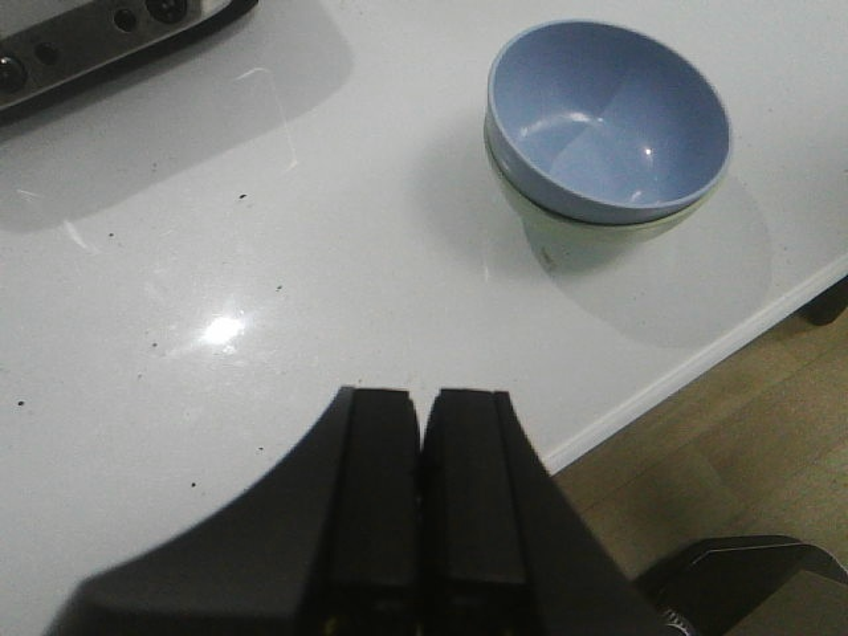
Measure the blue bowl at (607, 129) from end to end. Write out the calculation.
Actual size ≈ 13.1 cm
Edge pixels: (486, 113), (729, 134)
Apparent size = √((729 - 486)² + (134 - 113)²) = 244 px
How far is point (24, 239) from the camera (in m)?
0.423
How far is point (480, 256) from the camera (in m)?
0.392
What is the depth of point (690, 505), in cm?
101.5
